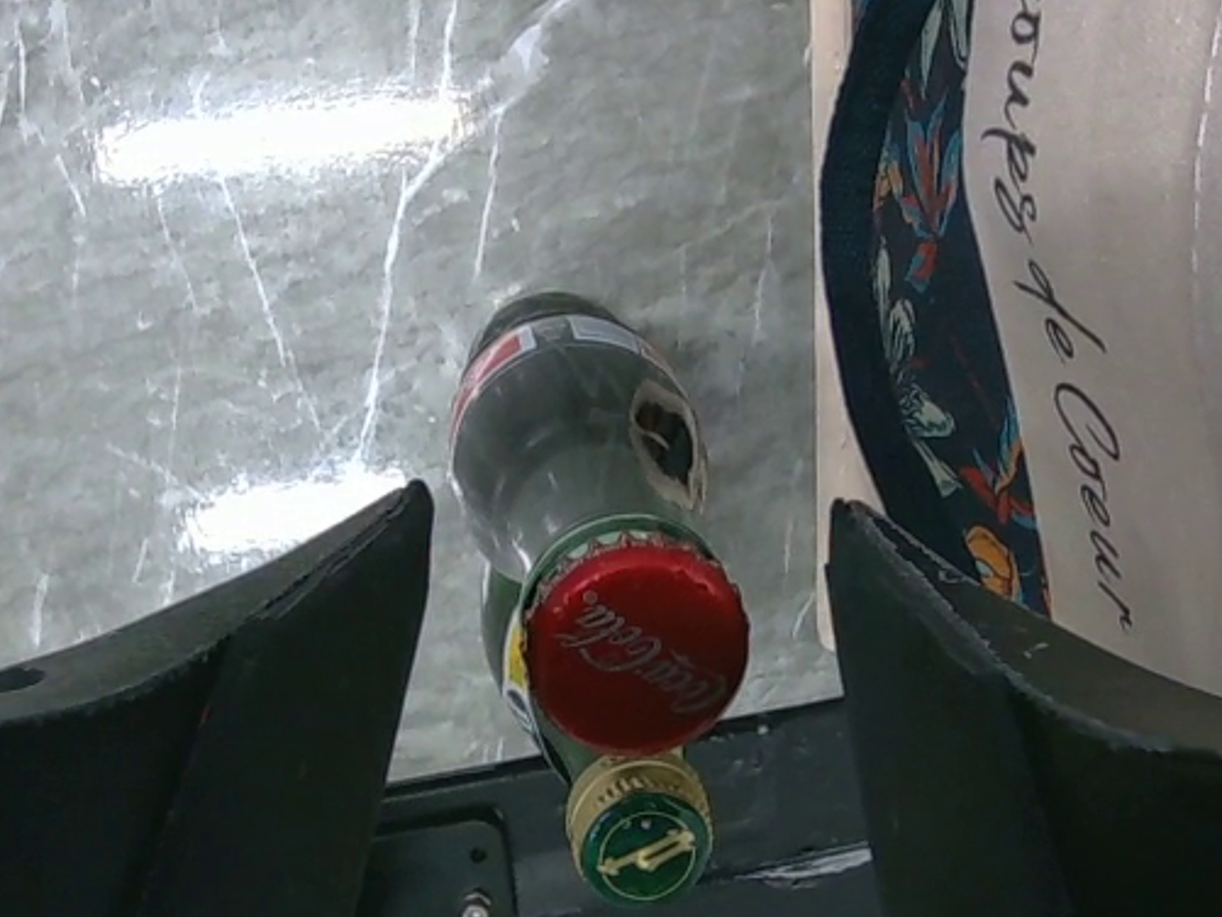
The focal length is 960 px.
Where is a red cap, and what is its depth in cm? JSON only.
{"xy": [637, 635], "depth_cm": 11.2}
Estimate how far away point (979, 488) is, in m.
0.24
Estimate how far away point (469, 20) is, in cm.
32.7
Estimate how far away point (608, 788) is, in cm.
18.5
